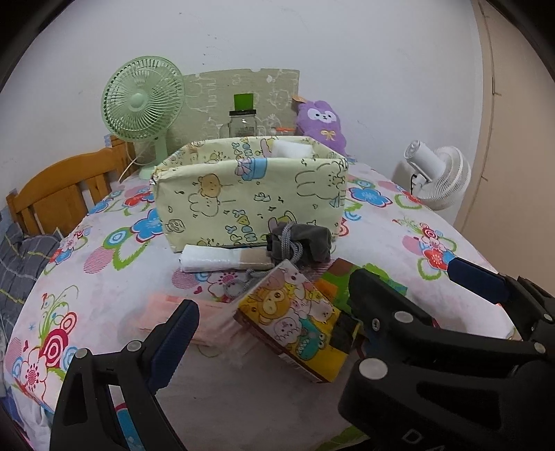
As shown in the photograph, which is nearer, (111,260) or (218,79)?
(111,260)

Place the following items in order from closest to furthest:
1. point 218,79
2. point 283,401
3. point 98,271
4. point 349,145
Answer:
point 283,401, point 98,271, point 218,79, point 349,145

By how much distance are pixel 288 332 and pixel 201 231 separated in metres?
0.143

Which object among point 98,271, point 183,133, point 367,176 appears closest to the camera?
point 98,271

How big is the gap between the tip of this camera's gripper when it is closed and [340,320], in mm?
45

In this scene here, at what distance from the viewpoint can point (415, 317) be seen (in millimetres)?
59

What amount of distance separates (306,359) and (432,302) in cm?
15.0

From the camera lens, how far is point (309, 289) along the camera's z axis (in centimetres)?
14.1

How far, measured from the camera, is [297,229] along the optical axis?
18.6 centimetres

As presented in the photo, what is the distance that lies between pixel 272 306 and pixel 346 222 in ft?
0.653

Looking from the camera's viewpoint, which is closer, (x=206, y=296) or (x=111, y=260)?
(x=206, y=296)

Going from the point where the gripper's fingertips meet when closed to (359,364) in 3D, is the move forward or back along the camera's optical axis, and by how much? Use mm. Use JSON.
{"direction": "back", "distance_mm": 88}

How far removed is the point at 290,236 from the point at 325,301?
0.070m

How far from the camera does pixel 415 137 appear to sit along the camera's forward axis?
2.321ft

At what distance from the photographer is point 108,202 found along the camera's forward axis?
1.184 ft

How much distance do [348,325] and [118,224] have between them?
364 millimetres

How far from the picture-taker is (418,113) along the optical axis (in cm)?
64.1

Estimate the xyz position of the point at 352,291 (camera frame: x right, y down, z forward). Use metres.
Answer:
(0.038, 0.026, 0.104)

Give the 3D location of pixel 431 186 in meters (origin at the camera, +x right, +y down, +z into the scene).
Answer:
(0.566, -0.210, 0.629)

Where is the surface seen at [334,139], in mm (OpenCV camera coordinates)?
(153, -289, 540)

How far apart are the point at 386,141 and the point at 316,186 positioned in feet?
2.395

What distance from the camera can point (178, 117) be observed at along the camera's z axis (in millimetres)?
537

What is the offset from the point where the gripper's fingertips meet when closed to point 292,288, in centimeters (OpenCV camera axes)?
(0.9, -0.5, 0.7)

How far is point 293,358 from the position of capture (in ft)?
0.362

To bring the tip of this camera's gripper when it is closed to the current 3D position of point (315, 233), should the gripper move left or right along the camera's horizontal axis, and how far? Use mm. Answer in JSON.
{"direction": "right", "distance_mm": 30}

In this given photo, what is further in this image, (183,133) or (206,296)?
(183,133)

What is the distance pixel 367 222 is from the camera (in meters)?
0.285
